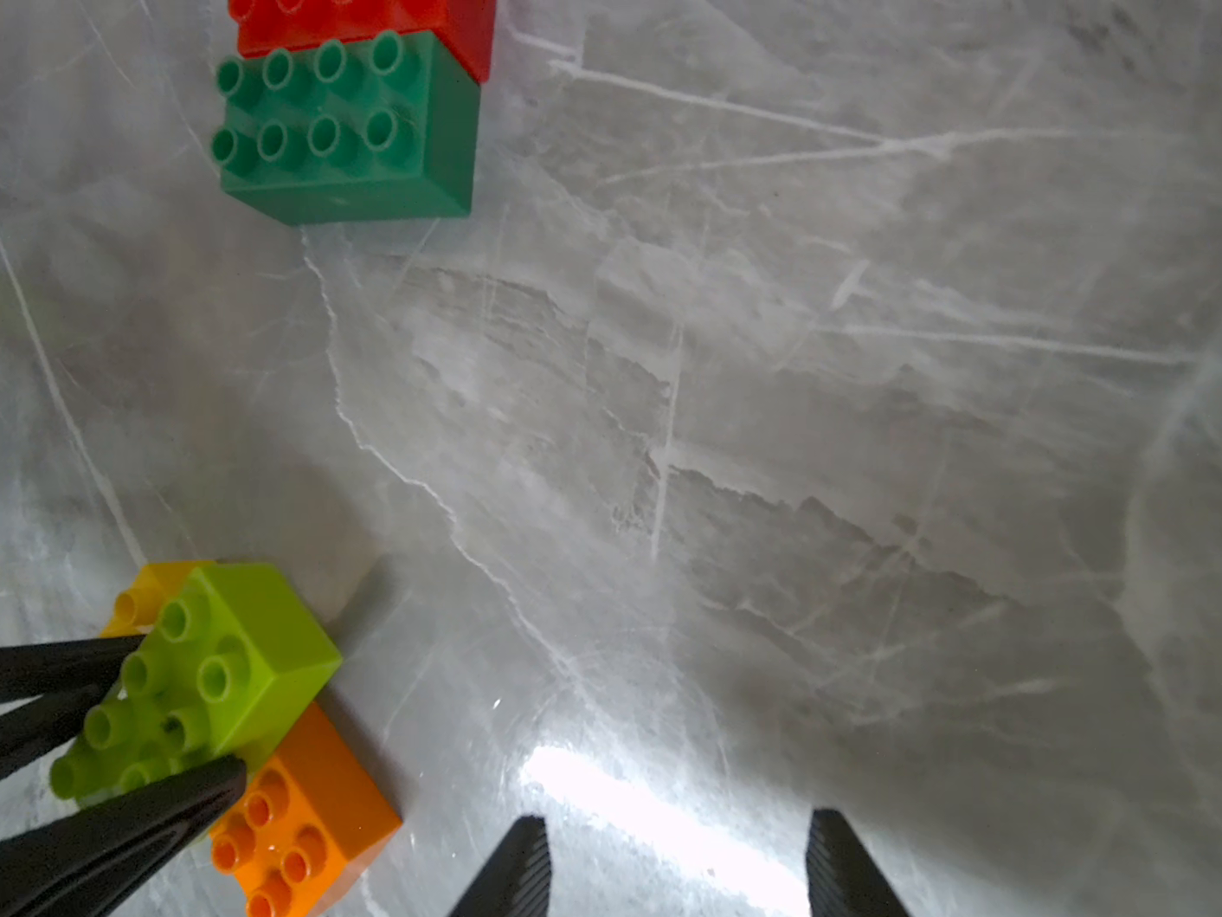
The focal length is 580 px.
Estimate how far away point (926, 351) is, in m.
0.122
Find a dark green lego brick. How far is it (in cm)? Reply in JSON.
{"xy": [348, 138], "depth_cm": 13.9}
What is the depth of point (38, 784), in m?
0.201
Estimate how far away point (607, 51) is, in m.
0.143
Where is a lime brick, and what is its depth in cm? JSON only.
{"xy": [238, 658], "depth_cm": 12.4}
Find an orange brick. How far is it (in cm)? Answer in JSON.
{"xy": [313, 820], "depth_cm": 14.3}
